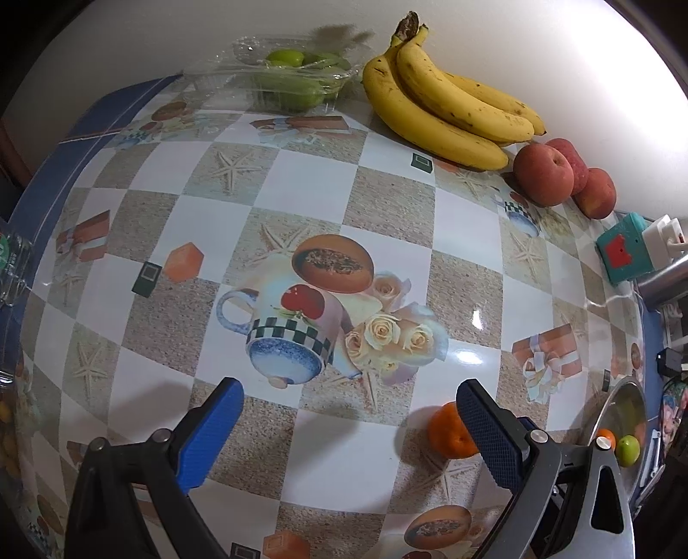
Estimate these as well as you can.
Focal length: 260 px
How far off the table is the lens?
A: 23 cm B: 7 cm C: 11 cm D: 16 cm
D
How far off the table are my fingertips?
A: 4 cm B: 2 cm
B
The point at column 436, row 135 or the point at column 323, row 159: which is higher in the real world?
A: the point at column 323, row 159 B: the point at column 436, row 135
B
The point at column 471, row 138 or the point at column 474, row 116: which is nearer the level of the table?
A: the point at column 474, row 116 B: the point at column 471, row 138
B
